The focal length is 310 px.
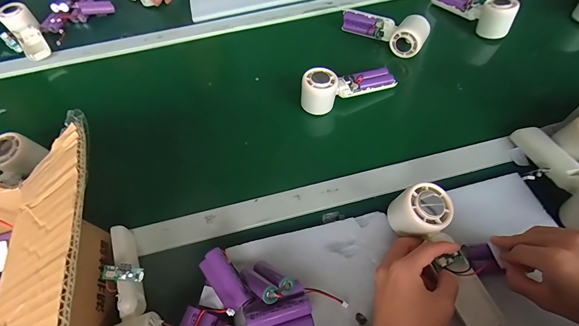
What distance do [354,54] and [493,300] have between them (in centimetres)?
49.8

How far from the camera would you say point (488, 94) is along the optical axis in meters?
0.72

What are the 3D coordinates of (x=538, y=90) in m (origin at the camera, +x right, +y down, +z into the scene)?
(0.572, -0.166, 0.704)

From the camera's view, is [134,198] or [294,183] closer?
[294,183]

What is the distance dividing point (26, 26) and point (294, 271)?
73.8 cm

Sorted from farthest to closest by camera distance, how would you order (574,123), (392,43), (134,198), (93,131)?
(134,198) > (93,131) > (392,43) > (574,123)

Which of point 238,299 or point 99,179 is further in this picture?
point 99,179

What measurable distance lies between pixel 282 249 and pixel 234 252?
0.06m

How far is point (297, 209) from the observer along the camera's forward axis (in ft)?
1.38

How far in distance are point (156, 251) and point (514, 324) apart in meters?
0.41

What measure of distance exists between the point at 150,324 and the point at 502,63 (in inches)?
29.83

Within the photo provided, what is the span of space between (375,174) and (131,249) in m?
0.34

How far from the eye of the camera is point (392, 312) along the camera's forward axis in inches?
11.13

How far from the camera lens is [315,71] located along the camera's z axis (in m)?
0.49

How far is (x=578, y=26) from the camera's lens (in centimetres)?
59.4

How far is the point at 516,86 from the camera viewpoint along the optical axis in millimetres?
693

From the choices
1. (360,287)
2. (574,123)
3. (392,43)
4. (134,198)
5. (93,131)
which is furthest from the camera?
(134,198)

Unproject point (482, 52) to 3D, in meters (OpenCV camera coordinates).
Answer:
(0.380, -0.217, 0.606)

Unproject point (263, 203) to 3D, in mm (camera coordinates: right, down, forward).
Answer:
(-37, 57, 424)

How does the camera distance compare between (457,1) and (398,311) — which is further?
(457,1)

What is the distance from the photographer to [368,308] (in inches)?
13.49

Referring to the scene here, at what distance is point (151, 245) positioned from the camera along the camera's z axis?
0.40m

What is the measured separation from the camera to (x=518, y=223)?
37.8 cm
